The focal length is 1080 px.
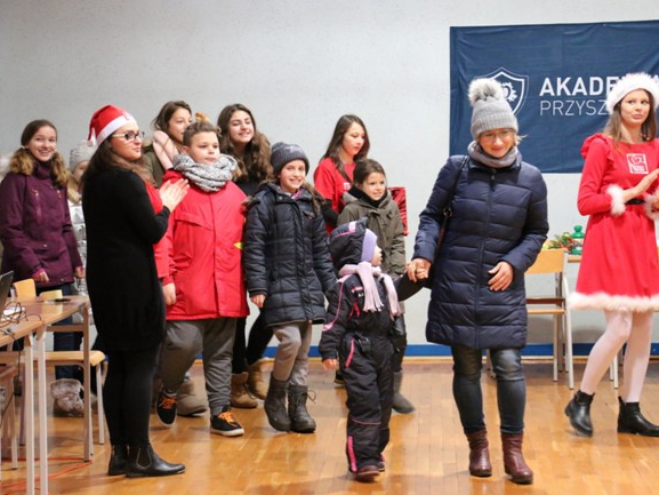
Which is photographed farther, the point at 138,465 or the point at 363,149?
the point at 363,149

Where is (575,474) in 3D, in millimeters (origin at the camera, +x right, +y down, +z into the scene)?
(1069, 990, 4695)

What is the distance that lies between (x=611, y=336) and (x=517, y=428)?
114cm

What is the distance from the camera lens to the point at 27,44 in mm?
8297

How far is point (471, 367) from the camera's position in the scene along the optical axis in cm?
463

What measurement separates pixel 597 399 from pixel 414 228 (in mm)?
2338

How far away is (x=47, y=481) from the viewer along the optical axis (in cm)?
454

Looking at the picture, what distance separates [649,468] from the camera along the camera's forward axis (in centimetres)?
480

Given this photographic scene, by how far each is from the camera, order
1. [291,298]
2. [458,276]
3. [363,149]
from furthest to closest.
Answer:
1. [363,149]
2. [291,298]
3. [458,276]

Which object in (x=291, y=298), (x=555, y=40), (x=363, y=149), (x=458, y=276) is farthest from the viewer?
(x=555, y=40)

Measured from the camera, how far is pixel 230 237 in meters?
5.59

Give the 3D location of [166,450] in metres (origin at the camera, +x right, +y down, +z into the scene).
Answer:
(-0.80, 1.00, 5.28)

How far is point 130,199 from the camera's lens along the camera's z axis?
4406mm

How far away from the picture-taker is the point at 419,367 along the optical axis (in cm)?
779

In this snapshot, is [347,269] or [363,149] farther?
[363,149]

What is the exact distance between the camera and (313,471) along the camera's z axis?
4812 mm

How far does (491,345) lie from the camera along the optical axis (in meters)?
4.50

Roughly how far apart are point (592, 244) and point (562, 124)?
9.11 ft

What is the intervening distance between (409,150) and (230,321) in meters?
2.98

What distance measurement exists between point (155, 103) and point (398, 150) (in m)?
1.90

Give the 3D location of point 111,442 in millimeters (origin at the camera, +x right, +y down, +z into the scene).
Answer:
(-971, 869, 4780)

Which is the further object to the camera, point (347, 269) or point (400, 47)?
point (400, 47)

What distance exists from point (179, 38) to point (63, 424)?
3.48 meters
